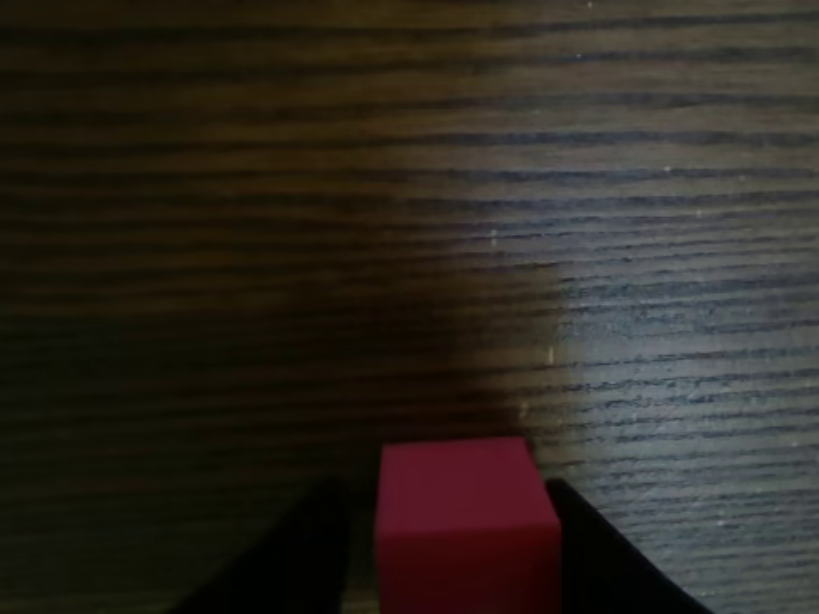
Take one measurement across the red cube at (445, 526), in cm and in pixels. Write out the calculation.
True size ≈ 2.5 cm
Edge pixels: (376, 526), (558, 526)
Size in pixels = 558 − 376 = 182 px
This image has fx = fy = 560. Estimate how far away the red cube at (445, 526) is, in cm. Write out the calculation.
Distance = focal length × true size / size in pixels = 560 × 2.5 / 182 = 7.7 cm
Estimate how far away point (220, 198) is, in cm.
9.0
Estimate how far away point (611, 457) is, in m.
0.103
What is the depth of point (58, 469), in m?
0.099
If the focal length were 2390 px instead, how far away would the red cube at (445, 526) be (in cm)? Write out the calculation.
Distance = focal length × true size / size in pixels = 2390 × 2.5 / 182 = 32.8 cm
